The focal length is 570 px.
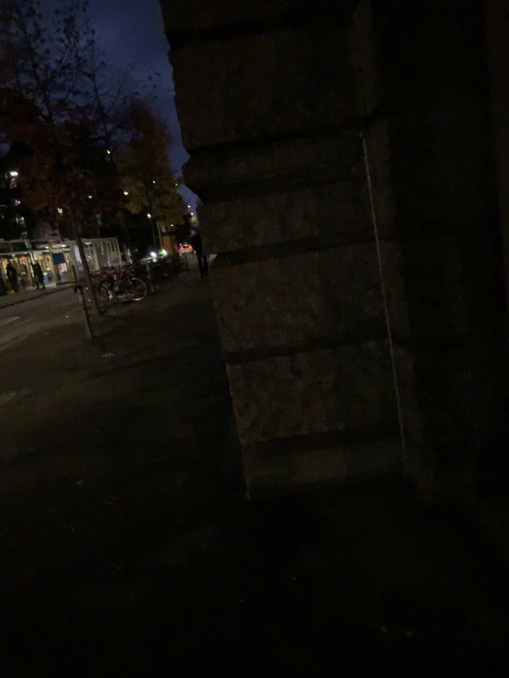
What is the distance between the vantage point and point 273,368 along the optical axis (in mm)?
2926

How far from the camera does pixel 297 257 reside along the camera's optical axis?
2.80 metres

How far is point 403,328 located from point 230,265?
0.88 metres

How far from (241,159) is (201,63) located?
0.47 m

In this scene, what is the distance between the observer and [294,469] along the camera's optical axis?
9.93 ft

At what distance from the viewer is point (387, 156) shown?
234 centimetres

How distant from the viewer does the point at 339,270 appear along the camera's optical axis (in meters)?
2.83

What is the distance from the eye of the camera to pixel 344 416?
2.98 m

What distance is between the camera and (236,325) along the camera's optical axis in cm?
285

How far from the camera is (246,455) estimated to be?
3.03m

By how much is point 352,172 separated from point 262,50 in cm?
70

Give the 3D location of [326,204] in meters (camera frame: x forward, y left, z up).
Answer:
(2.76, -0.35, 0.62)

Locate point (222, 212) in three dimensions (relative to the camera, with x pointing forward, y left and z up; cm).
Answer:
(276, 15, 58)

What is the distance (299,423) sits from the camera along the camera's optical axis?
2979mm

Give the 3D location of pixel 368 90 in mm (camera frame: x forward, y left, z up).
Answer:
(2646, -538, 1129)
